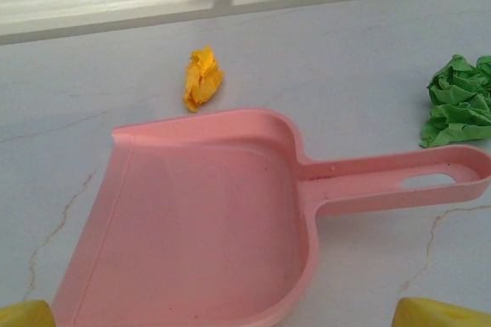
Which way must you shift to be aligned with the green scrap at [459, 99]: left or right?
The green scrap at [459, 99]? right.
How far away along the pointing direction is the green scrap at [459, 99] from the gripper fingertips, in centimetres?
15.0 cm ahead.
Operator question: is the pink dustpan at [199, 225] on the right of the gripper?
No.
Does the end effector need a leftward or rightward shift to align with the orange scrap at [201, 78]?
left
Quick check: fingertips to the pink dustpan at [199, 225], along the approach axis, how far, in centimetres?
Approx. 9.3 cm.
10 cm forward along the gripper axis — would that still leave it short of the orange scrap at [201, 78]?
Yes.
